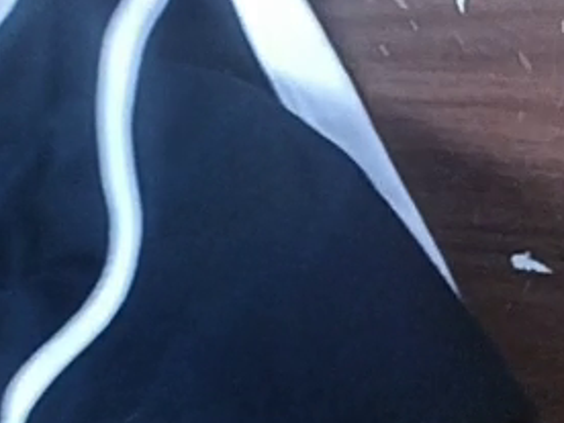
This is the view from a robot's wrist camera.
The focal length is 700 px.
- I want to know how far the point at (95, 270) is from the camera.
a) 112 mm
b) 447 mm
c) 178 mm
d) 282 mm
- c)
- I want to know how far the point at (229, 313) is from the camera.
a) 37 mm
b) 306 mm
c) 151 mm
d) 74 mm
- c)
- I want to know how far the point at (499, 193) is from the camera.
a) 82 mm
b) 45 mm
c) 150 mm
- c)
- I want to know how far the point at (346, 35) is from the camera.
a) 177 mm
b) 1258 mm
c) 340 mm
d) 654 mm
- a)
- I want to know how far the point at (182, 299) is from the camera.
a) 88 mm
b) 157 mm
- b)
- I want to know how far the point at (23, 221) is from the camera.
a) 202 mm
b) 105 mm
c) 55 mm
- a)
